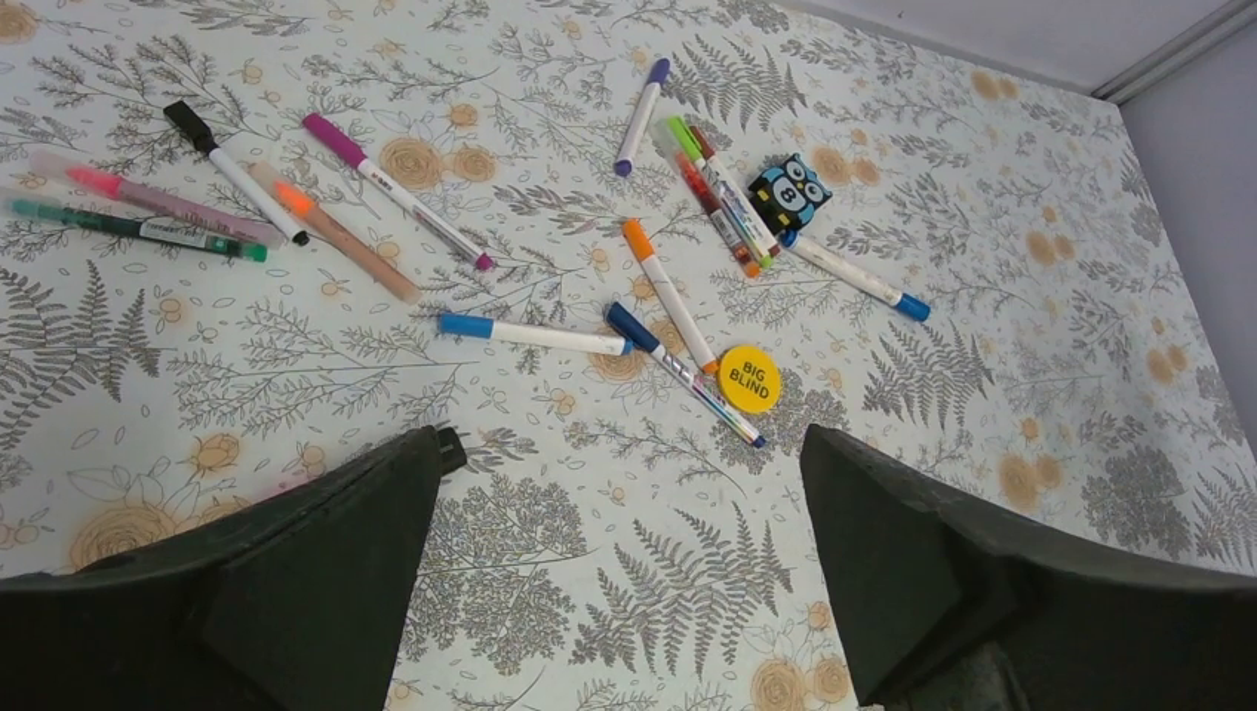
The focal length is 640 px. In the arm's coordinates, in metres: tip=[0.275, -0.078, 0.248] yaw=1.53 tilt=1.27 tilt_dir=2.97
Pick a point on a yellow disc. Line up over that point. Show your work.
Yellow disc: at (747, 376)
Spot straight below the gripper: (469, 540)
Error right in the image ≈ 0.182 m
Error up in the image ≈ 0.119 m
Image right, in the arm's axes = (cos(yaw), sin(yaw)) = (cos(1.53), sin(1.53)) = (0.041, 0.999)
Image up, in the arm's axes = (-sin(yaw), cos(yaw)) = (-0.999, 0.041)
Move = error right × image right + error up × image up = 0.182 × (0.041, 0.999) + 0.119 × (-0.999, 0.041) = (-0.111, 0.187) m
New position = tip + move = (0.275, -0.078) + (-0.111, 0.187) = (0.164, 0.109) m
Length of the move = √((-0.111)² + 0.187²) = 0.217 m
Lined up before moving (within 0.02 m)? 0.217 ≥ 0.02, so no
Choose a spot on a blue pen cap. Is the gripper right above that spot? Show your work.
Blue pen cap: at (621, 322)
Spot straight below the gripper: (469, 540)
Error right in the image ≈ 0.085 m
Error up in the image ≈ 0.143 m
Image right, in the arm's axes = (cos(yaw), sin(yaw)) = (cos(1.53), sin(1.53)) = (0.041, 0.999)
Image up, in the arm's axes = (-sin(yaw), cos(yaw)) = (-0.999, 0.041)
Move = error right × image right + error up × image up = 0.085 × (0.041, 0.999) + 0.143 × (-0.999, 0.041) = (-0.139, 0.091) m
New position = tip + move = (0.275, -0.078) + (-0.139, 0.091) = (0.136, 0.013) m
Length of the move = √((-0.139)² + 0.091²) = 0.166 m
Lined up (within 0.02 m)? 0.166 ≥ 0.02, so no
